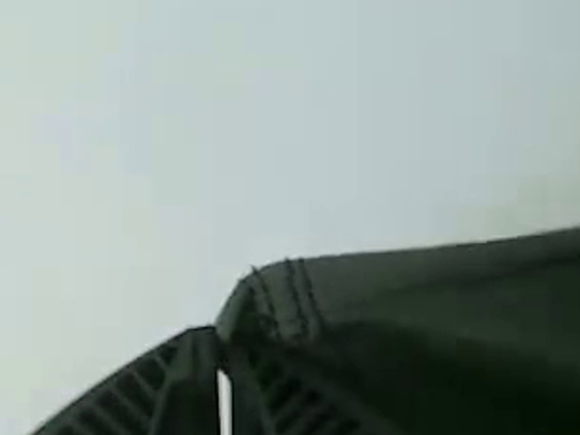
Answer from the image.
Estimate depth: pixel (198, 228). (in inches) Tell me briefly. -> The camera depth at pixel (198, 228) is 17.9 in.
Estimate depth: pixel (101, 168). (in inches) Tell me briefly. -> The camera depth at pixel (101, 168) is 17.2 in.
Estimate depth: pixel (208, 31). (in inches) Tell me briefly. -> The camera depth at pixel (208, 31) is 16.9 in.
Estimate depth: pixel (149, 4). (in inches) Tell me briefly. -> The camera depth at pixel (149, 4) is 16.7 in.
